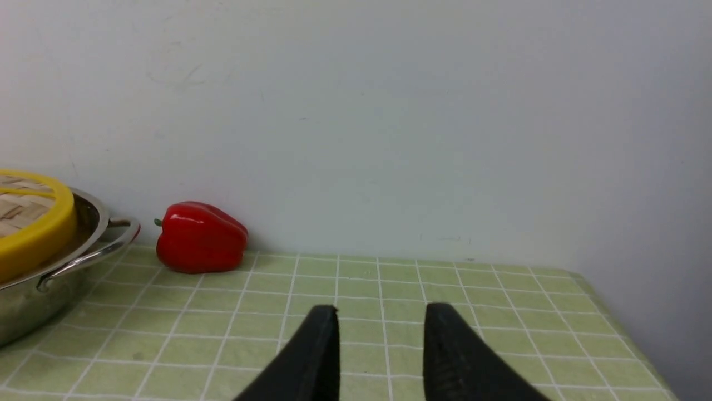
- the pot near (33, 301) camera distance: 15.7 in.
- camera proximity the point at (387, 104) vs the point at (64, 224): The point at (64, 224).
- nearer the camera, the point at (19, 322) or the point at (55, 194): The point at (19, 322).
- the point at (64, 224) to the pot near (33, 301) straight line: 3.0 in.
